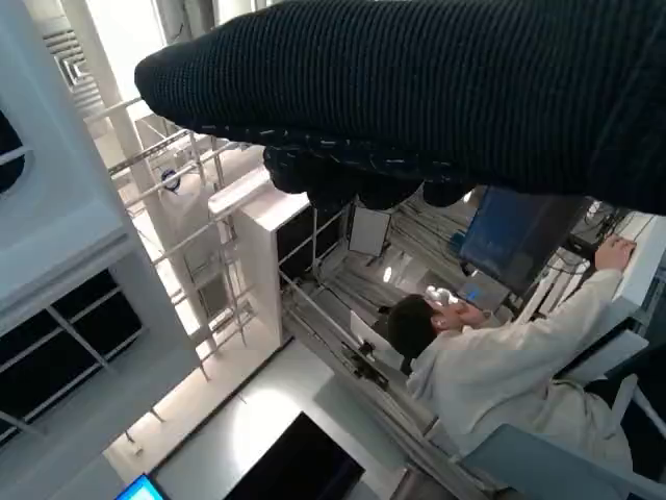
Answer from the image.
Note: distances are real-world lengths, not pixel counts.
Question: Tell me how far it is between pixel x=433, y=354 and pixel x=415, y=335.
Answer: It's about 8.4 centimetres.

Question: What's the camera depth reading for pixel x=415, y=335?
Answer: That's 120.9 centimetres.

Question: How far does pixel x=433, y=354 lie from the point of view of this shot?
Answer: About 114.2 centimetres.

